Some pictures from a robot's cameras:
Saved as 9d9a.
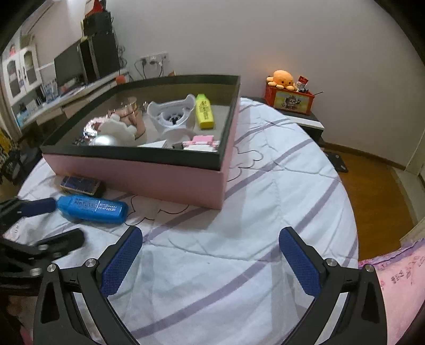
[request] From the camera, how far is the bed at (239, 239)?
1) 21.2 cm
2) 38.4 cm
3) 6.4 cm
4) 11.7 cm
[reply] 4) 11.7 cm
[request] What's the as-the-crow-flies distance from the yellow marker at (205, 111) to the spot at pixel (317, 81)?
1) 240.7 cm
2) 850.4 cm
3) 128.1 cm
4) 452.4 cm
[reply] 3) 128.1 cm
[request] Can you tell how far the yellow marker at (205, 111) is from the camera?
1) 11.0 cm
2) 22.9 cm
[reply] 2) 22.9 cm
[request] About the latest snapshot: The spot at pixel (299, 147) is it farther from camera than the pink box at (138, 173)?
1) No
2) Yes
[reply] 2) Yes
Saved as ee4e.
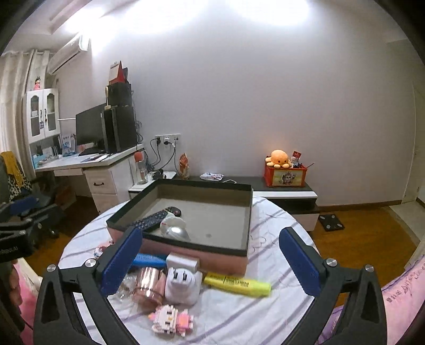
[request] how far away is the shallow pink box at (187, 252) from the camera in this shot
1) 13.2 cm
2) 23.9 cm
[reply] 2) 23.9 cm
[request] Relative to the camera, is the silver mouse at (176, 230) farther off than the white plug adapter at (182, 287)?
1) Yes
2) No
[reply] 1) Yes
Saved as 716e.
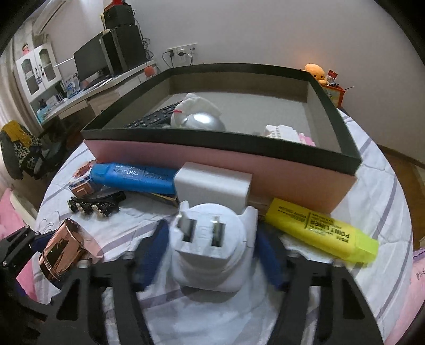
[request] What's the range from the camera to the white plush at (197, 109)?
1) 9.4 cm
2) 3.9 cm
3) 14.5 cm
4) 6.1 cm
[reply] 3) 14.5 cm
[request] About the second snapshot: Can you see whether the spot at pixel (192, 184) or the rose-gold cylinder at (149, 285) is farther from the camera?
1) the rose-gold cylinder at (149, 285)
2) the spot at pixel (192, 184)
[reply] 2) the spot at pixel (192, 184)
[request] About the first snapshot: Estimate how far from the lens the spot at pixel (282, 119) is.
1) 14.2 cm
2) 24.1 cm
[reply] 2) 24.1 cm
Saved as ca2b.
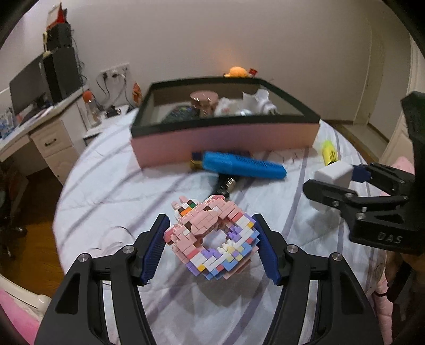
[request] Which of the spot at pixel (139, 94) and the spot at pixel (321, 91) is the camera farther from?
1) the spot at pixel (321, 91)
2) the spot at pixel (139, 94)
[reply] 1) the spot at pixel (321, 91)
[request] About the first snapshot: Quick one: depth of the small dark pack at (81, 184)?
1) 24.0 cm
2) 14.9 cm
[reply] 2) 14.9 cm
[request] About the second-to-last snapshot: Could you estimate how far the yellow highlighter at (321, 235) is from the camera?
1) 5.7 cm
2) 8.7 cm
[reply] 2) 8.7 cm
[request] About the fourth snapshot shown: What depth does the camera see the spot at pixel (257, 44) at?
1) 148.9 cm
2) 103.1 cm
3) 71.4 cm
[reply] 2) 103.1 cm
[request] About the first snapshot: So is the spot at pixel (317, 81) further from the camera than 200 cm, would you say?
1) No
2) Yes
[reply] 1) No
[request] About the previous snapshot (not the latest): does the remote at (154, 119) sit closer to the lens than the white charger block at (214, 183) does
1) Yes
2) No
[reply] 2) No
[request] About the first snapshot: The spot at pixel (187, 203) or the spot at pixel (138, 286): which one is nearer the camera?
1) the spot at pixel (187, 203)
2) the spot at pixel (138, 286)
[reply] 2) the spot at pixel (138, 286)
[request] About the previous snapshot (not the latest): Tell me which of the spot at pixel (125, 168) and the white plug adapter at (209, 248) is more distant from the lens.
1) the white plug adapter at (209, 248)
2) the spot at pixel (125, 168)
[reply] 2) the spot at pixel (125, 168)
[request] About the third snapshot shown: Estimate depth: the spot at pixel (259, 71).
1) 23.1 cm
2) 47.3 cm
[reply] 1) 23.1 cm
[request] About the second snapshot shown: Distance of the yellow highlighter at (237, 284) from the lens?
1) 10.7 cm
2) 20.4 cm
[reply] 2) 20.4 cm
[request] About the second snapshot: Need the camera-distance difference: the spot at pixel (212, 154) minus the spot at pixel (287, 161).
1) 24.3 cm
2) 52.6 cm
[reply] 1) 24.3 cm
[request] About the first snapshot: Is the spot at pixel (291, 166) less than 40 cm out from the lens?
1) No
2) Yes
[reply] 2) Yes
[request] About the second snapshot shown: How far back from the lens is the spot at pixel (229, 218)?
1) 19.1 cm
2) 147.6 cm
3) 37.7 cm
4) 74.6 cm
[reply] 3) 37.7 cm
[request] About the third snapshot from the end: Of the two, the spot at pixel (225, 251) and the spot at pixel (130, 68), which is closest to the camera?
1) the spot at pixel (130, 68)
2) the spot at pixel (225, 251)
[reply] 2) the spot at pixel (225, 251)
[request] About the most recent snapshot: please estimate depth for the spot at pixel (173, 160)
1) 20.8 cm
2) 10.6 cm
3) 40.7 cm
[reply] 1) 20.8 cm
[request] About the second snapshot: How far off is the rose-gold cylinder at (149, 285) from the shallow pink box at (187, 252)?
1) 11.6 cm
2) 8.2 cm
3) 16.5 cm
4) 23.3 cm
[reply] 2) 8.2 cm
